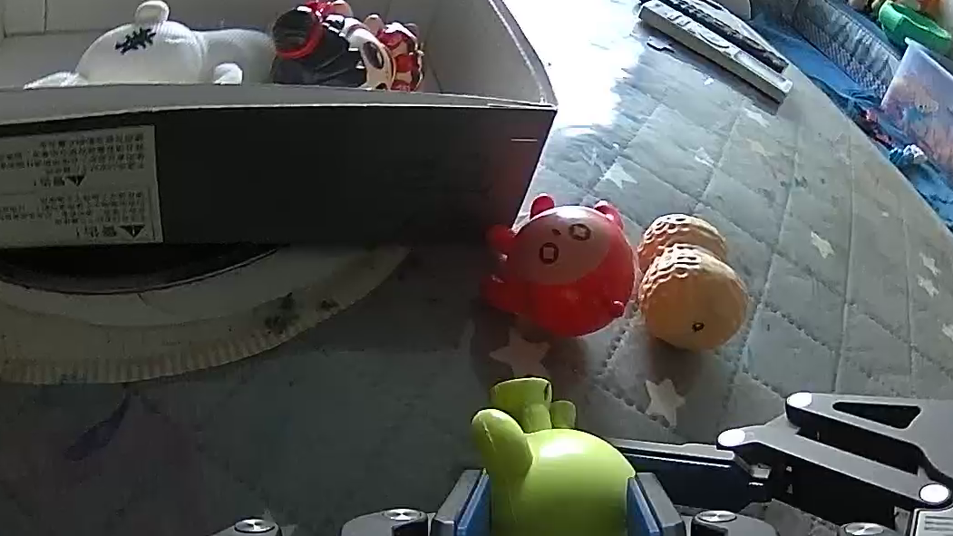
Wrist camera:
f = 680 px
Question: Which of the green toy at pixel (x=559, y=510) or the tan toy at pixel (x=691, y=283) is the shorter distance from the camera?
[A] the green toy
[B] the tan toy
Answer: [A] the green toy

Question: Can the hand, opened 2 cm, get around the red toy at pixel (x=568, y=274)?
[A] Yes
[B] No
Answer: [B] No

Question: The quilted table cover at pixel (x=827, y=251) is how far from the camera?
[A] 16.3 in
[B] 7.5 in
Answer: [A] 16.3 in

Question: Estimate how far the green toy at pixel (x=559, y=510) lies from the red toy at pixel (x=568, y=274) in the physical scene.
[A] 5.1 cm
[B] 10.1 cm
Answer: [B] 10.1 cm

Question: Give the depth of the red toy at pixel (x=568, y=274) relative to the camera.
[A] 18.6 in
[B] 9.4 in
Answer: [B] 9.4 in

